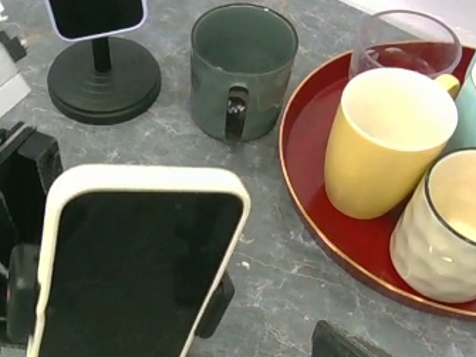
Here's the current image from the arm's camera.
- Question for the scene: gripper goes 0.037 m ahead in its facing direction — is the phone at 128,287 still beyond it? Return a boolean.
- true
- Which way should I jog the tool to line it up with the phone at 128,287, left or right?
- left
